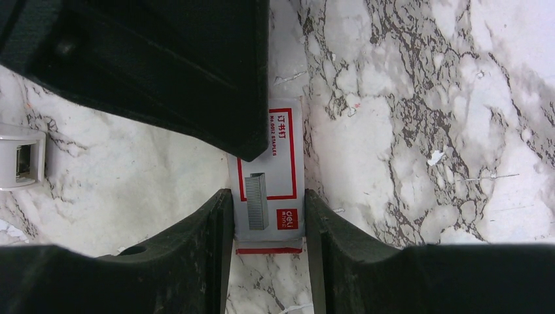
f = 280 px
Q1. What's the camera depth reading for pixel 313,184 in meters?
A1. 0.151

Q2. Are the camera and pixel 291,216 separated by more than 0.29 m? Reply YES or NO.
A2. NO

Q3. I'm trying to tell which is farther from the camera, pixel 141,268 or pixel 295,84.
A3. pixel 295,84

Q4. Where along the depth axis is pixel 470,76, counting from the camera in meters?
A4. 0.141

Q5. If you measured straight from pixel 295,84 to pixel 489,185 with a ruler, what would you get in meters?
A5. 0.116

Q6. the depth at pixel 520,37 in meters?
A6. 0.137

